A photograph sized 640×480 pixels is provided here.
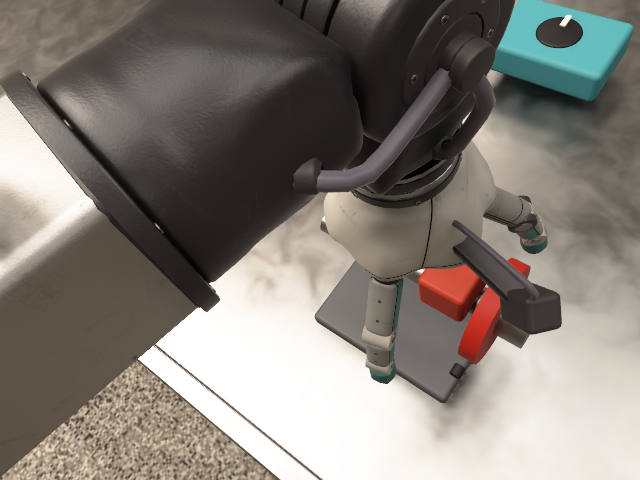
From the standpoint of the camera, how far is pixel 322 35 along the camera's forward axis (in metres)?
0.148

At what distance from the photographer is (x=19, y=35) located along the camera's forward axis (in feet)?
3.698

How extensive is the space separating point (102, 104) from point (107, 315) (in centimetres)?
5.3

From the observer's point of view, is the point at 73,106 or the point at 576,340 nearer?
the point at 73,106

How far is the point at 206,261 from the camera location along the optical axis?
5.62 inches

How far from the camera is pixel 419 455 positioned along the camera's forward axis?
0.579 m

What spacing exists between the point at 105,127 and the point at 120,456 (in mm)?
1602

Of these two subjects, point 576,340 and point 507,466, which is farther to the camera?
point 576,340

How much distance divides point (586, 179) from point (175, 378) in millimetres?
573

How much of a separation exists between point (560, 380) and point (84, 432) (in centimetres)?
141.4

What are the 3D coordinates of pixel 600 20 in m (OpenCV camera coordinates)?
(0.377, -0.295, 0.730)

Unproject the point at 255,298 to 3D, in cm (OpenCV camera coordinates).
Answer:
(-8.5, 7.7, 71.2)

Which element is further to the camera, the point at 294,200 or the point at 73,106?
the point at 294,200

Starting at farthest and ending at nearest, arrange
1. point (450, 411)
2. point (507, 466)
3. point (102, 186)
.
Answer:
point (450, 411) → point (507, 466) → point (102, 186)

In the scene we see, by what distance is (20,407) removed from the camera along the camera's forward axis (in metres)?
0.139

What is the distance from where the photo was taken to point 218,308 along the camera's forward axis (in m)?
0.716

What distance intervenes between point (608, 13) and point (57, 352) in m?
0.941

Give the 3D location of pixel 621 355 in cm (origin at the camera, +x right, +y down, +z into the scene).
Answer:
(32.7, 12.5, 58.8)

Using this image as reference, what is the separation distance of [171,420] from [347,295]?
1.080 meters

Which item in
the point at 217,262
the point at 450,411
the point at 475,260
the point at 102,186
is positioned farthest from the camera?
the point at 450,411

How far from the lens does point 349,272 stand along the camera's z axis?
2.197 ft

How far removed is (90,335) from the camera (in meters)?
0.140

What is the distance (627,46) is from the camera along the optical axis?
738 mm
